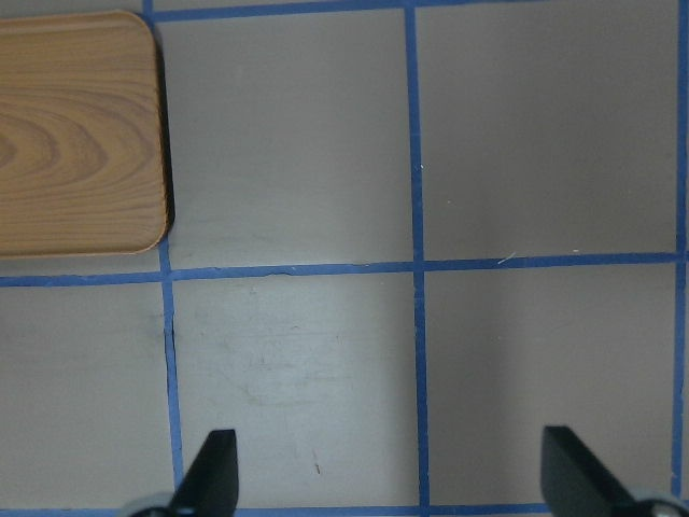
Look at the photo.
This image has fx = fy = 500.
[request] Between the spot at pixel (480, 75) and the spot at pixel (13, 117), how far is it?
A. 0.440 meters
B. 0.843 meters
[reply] A. 0.440 meters
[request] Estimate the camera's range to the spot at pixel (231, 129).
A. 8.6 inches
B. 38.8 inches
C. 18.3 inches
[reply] C. 18.3 inches
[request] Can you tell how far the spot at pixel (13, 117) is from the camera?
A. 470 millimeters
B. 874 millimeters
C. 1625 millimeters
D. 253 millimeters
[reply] A. 470 millimeters
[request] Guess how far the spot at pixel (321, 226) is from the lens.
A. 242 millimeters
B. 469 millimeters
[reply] B. 469 millimeters
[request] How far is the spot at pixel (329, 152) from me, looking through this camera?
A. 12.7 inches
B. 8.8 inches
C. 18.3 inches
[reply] C. 18.3 inches
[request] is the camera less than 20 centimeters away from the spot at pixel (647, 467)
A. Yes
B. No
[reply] B. No
